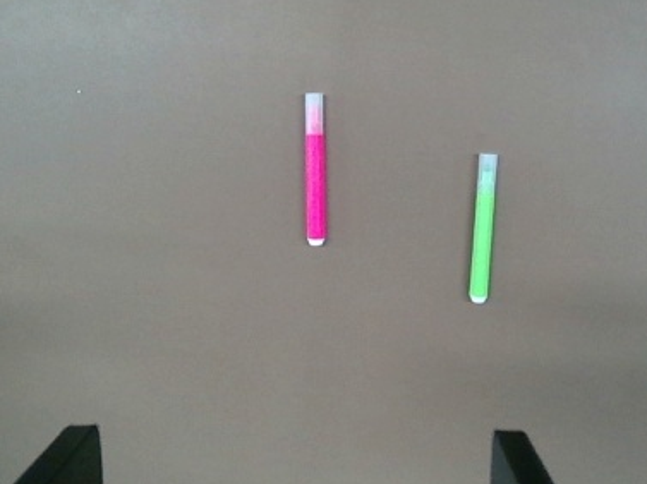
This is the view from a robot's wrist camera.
If the pink pen at column 314, row 100 got shoved toward the green pen at column 486, row 167, would it move to the right from the camera's view? yes
True or false: from the camera, it is false that the pink pen at column 314, row 100 is right of the green pen at column 486, row 167? true
